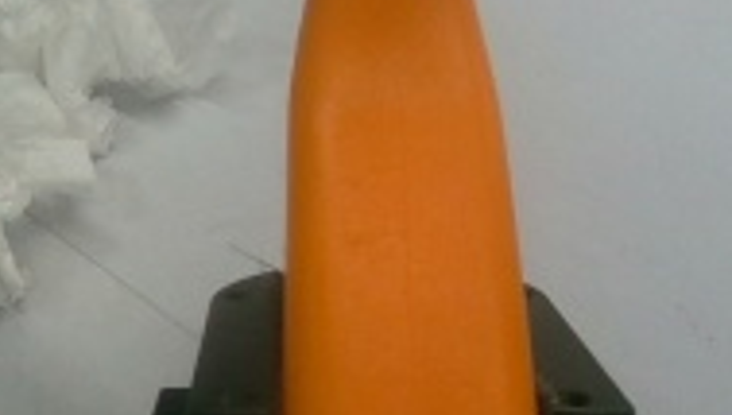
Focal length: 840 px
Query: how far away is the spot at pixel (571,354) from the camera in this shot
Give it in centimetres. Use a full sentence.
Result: The spot at pixel (571,354) has a depth from the camera of 8.7 cm.
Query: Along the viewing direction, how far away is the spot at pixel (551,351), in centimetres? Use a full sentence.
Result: The estimated depth of the spot at pixel (551,351) from the camera is 8.8 cm.
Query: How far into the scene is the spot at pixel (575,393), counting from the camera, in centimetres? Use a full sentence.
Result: The z-distance from the camera to the spot at pixel (575,393) is 8.1 cm.
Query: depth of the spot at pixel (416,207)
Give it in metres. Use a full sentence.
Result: The distance between the lens and the spot at pixel (416,207) is 0.085 m.
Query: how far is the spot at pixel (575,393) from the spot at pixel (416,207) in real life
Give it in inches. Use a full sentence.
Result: A string stretched from the spot at pixel (416,207) to the spot at pixel (575,393) would measure 0.9 in.
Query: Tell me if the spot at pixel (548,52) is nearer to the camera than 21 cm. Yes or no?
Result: No.
